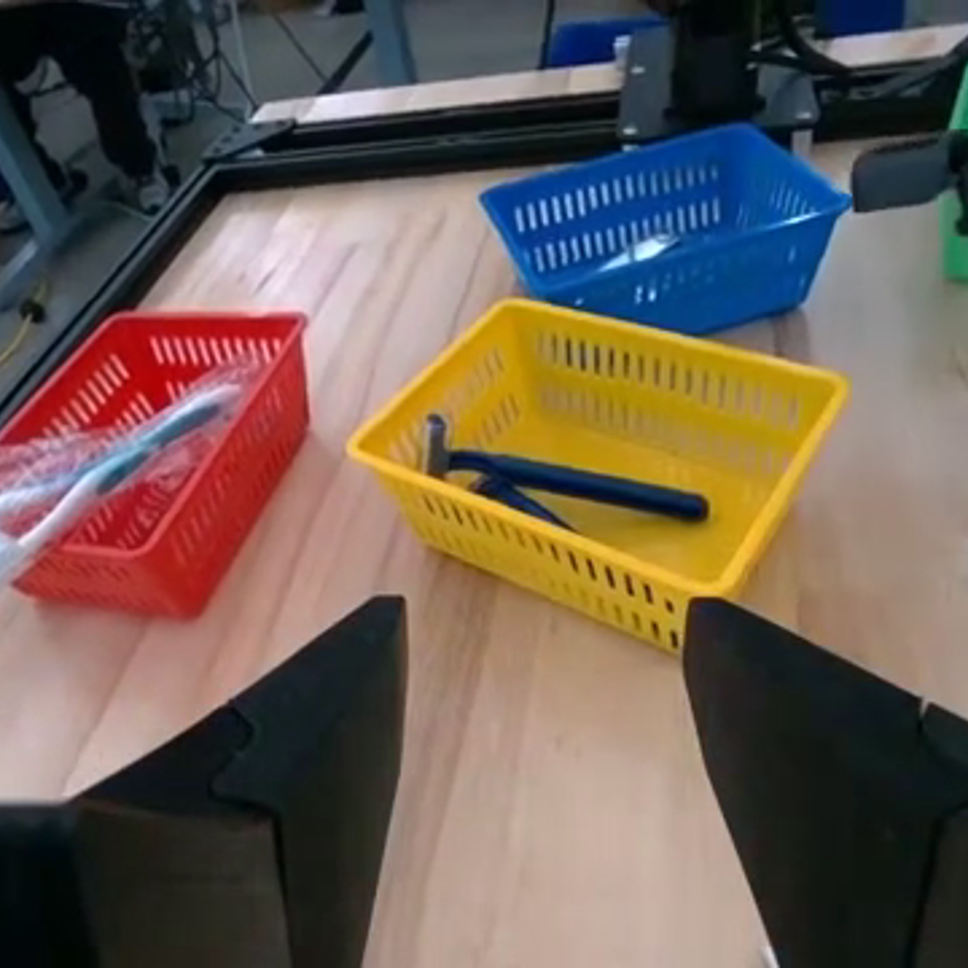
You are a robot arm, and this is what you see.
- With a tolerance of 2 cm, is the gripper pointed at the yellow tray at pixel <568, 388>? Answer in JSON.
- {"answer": false}
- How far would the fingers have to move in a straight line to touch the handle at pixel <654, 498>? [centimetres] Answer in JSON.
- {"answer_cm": 23.7}
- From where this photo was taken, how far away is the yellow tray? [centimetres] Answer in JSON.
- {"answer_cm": 38.2}
